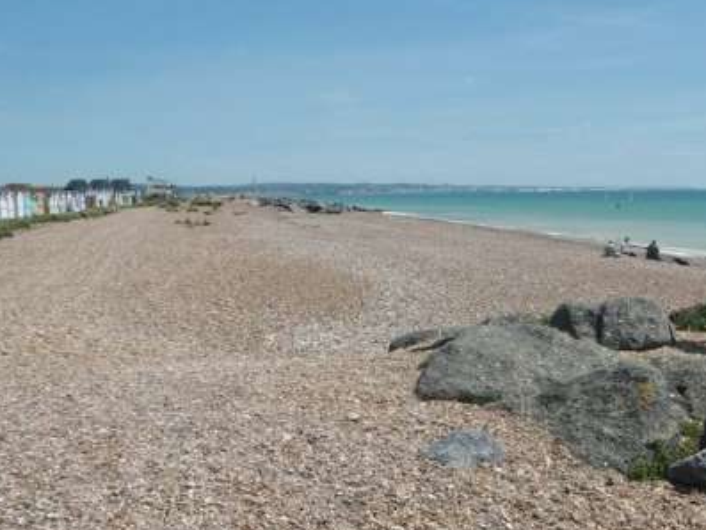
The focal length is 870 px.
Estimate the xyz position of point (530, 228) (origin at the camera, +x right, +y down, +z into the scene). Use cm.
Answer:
(1188, -241, 5683)

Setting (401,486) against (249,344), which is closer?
(401,486)

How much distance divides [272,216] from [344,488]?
58.3m

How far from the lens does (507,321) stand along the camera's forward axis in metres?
10.1

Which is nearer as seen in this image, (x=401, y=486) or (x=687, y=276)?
(x=401, y=486)

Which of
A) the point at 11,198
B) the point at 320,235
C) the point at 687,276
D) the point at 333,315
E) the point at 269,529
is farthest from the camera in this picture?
the point at 11,198

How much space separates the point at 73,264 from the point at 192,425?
1896 centimetres

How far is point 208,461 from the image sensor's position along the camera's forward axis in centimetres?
639

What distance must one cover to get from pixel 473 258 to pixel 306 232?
16.0 m

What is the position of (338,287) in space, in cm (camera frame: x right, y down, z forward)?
(-26, 49, 1842)

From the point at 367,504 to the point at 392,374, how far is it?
3.43 metres

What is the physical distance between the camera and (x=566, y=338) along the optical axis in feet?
28.8

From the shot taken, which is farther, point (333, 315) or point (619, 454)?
point (333, 315)

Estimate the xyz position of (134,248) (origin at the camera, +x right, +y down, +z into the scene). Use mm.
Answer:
(-7308, -507, 30944)

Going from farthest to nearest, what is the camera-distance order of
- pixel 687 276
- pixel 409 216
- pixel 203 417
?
pixel 409 216 > pixel 687 276 > pixel 203 417

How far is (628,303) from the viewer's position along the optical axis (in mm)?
10705

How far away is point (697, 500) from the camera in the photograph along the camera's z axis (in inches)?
205

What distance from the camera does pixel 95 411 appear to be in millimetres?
8077

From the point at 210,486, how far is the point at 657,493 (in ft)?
9.76

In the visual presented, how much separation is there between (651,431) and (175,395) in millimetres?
4494

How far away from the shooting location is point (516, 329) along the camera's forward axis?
348 inches

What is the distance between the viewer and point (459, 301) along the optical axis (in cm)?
1698

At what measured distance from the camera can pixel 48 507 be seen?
18.8 ft
